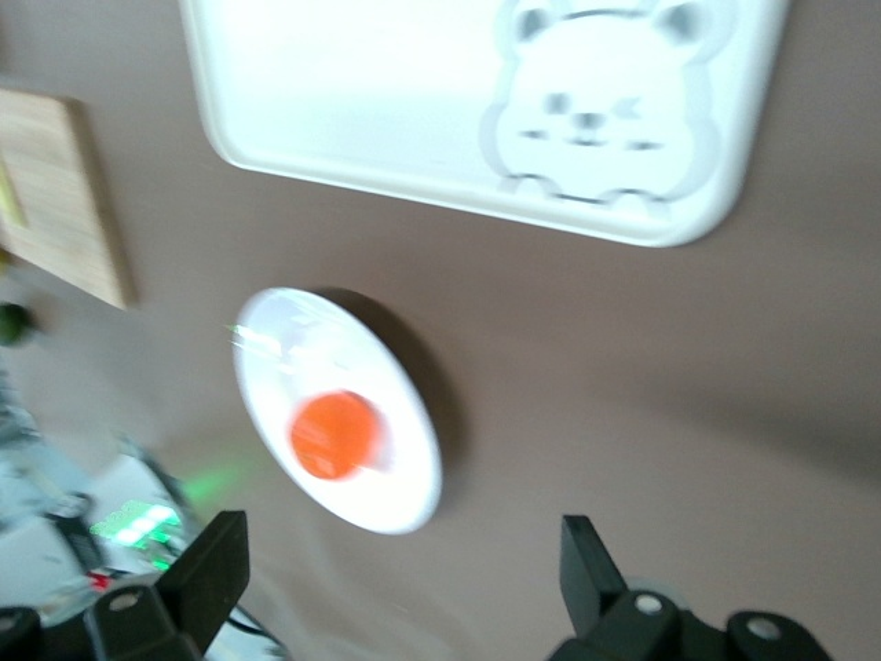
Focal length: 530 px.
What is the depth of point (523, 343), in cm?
33.2
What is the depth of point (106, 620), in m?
0.100
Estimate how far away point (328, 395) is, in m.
0.432
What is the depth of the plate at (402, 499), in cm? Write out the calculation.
Real size ≈ 22.3 cm
Edge pixels: (253, 298), (422, 524)
Size in pixels = sqrt((422 - 253)^2 + (524 - 298)^2) = 282 px
Distance = focal length * real size / size in pixels = 530 * 22.3 / 282 = 41.9 cm
